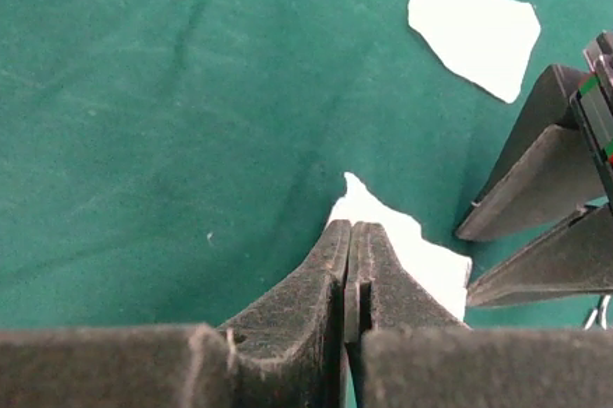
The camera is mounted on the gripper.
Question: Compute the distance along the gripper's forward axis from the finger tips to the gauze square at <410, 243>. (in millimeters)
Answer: around 25 millimeters

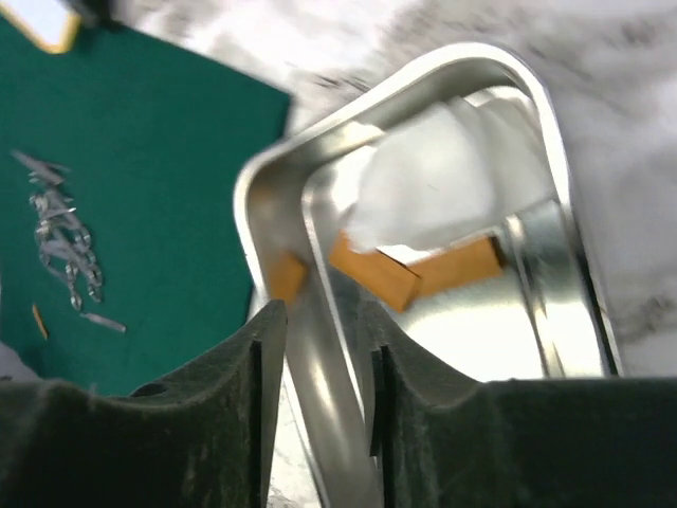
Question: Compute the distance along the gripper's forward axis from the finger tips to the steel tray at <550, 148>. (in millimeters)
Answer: around 21 millimeters

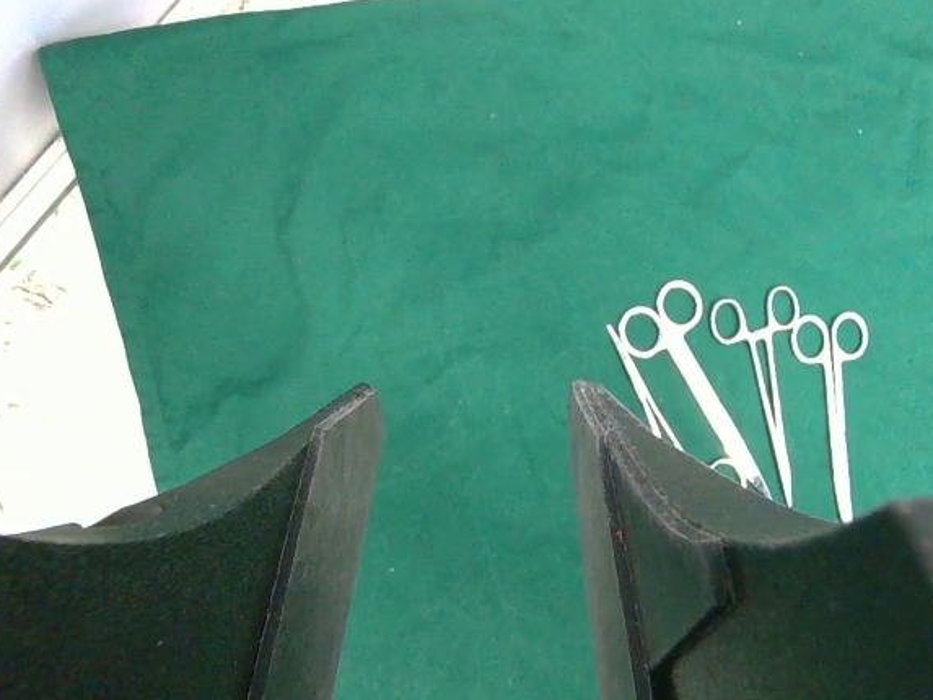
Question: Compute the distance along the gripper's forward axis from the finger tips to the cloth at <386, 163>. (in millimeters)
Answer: around 180 millimeters

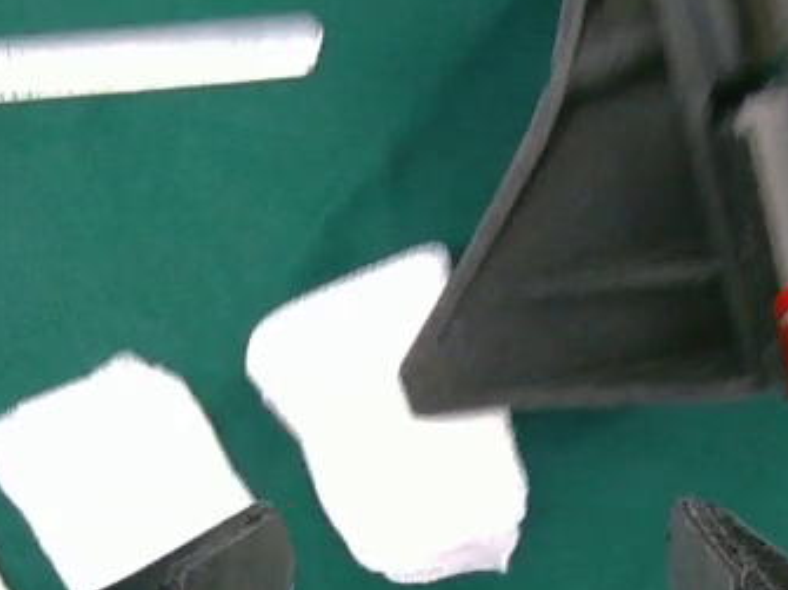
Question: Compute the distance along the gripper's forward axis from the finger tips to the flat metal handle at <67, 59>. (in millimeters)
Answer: around 114 millimeters

